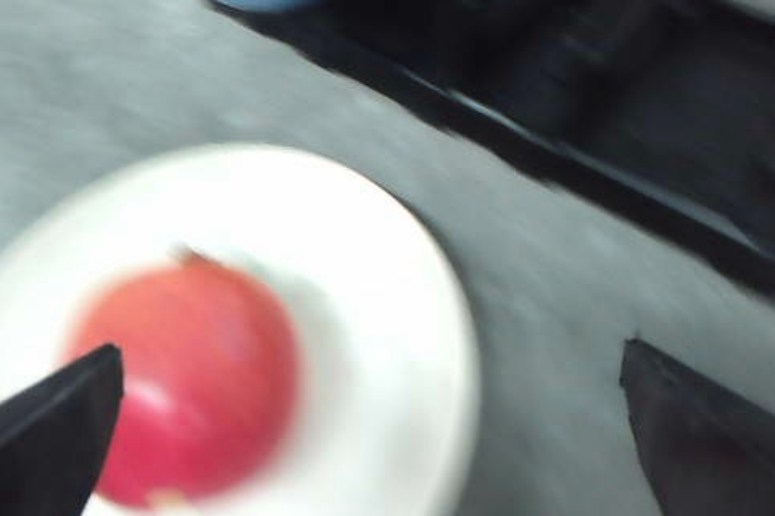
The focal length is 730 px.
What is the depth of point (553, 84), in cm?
30.3
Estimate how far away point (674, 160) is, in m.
0.286
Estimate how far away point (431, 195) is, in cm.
30.6
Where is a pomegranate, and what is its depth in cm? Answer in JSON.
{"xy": [200, 329], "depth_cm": 20.5}
